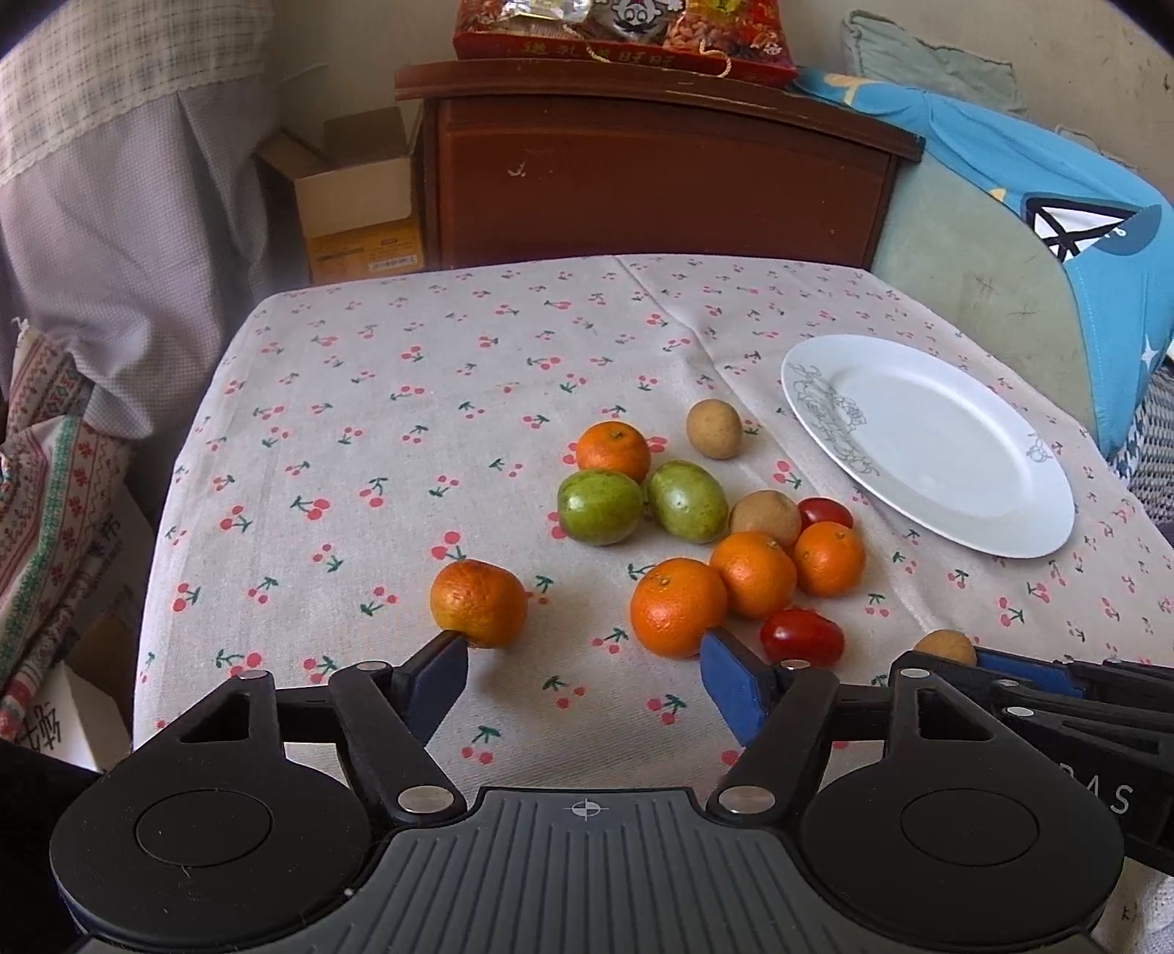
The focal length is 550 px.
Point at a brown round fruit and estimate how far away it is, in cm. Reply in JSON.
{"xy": [768, 511], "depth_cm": 20.3}
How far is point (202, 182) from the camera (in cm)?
34.0
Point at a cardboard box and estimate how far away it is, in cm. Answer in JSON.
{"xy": [356, 203], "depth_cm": 46.0}
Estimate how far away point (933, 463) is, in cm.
26.2
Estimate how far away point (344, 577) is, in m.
0.190
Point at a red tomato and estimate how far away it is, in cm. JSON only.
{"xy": [792, 634], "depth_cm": 17.1}
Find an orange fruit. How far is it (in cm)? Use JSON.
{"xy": [679, 601], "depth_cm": 16.7}
